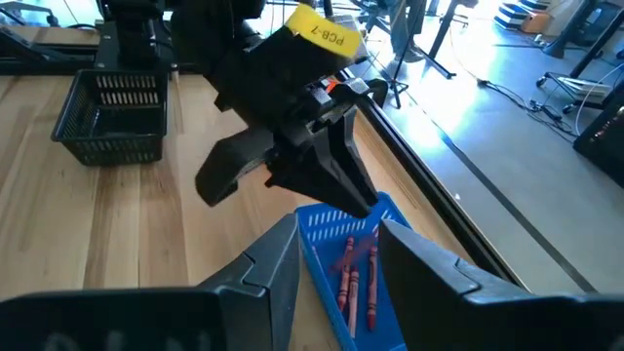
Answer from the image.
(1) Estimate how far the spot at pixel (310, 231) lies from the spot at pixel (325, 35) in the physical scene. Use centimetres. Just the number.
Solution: 20.6
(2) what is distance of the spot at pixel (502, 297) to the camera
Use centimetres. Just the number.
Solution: 5.8
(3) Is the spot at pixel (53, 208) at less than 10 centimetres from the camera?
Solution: no
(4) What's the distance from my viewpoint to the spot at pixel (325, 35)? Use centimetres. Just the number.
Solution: 19.7
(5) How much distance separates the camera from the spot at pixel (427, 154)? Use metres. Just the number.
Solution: 2.010
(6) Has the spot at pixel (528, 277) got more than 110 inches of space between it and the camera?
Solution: no
